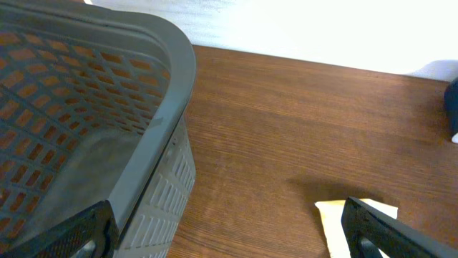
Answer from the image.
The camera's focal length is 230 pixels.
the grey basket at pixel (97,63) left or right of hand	left
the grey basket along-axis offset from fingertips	20.5 cm
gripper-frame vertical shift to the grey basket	up: 2.3 cm
